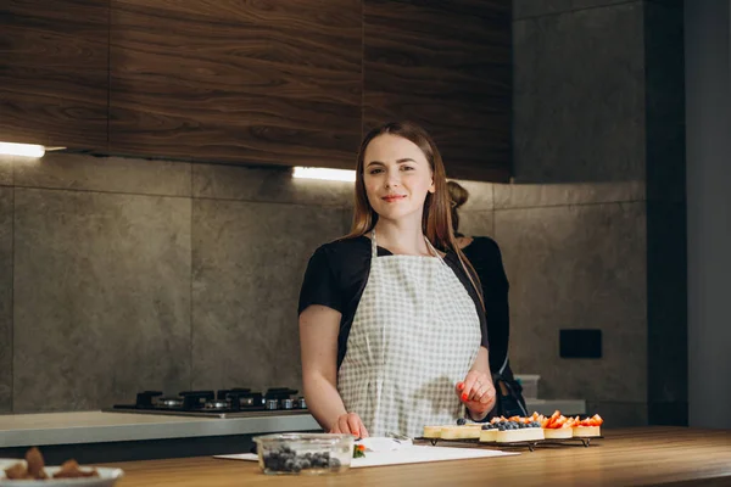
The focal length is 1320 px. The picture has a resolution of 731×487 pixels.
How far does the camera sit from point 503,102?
15.1ft

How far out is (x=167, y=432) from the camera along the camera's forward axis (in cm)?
333

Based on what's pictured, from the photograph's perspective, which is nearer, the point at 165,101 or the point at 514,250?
the point at 165,101

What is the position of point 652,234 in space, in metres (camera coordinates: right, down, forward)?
(0.92, -0.03, 4.22)

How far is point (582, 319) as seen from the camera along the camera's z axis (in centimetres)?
435

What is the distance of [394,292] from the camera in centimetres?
247

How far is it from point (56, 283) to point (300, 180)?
94cm

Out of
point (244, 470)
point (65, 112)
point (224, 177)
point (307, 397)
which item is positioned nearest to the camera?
point (244, 470)

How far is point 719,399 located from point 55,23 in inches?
92.9

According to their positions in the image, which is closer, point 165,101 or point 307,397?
point 307,397

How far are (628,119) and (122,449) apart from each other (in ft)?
6.56

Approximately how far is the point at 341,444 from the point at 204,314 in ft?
7.64

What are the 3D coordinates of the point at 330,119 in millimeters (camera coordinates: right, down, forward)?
(-106, -378, 4027)

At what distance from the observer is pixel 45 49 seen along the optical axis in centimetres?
340

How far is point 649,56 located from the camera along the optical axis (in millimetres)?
4270

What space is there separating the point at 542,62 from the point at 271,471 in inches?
116

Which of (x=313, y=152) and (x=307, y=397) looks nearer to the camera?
(x=307, y=397)

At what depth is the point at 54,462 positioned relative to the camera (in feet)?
10.3

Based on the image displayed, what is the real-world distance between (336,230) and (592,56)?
103 cm

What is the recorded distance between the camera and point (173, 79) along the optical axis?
367cm

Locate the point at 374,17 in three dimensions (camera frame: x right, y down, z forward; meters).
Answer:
(0.03, -0.72, 4.19)

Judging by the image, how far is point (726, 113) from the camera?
425cm

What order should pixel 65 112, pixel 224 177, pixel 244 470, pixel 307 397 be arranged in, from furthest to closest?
pixel 224 177
pixel 65 112
pixel 307 397
pixel 244 470
